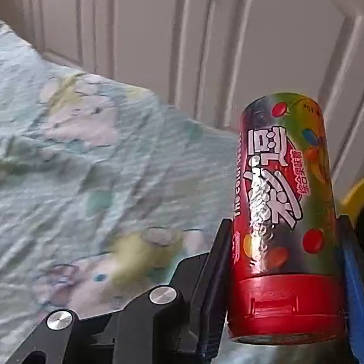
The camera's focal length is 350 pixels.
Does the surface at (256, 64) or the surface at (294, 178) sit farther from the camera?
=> The surface at (256, 64)
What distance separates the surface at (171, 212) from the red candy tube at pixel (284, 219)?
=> 16.1 cm
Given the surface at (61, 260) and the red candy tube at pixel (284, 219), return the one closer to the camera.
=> The red candy tube at pixel (284, 219)
